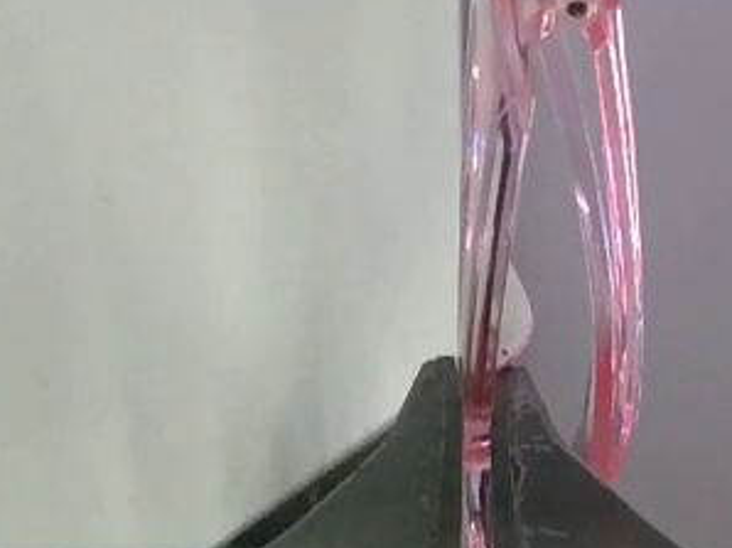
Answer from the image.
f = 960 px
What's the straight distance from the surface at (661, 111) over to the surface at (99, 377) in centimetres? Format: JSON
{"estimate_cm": 51.2}
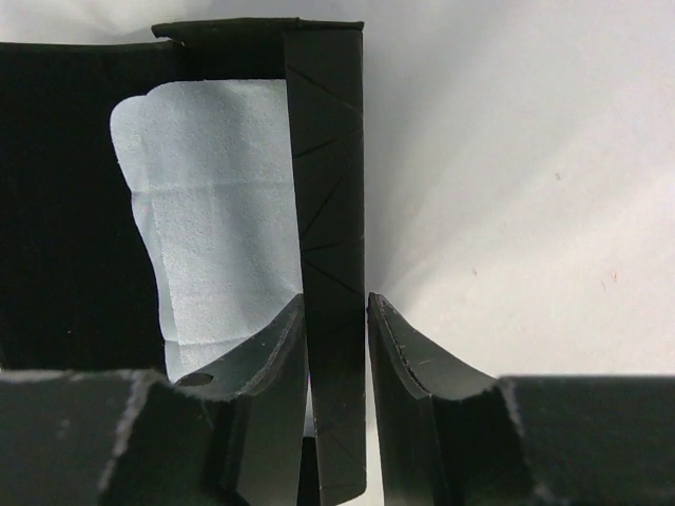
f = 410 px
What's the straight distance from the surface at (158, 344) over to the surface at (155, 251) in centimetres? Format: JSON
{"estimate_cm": 3.9}
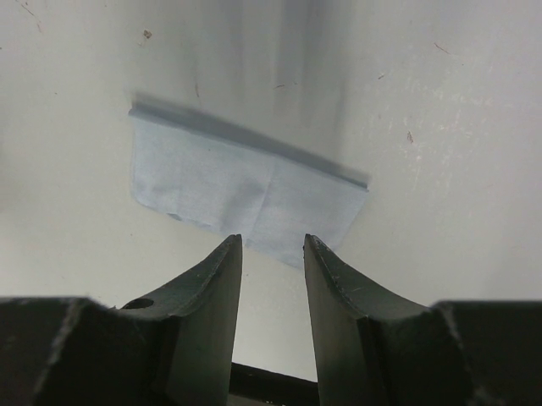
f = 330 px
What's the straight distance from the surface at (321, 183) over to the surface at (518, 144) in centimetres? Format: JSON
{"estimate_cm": 9.6}
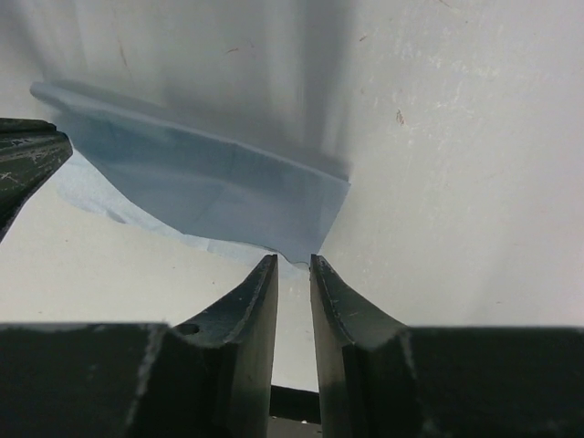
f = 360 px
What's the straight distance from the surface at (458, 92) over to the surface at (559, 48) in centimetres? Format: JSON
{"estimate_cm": 3.4}
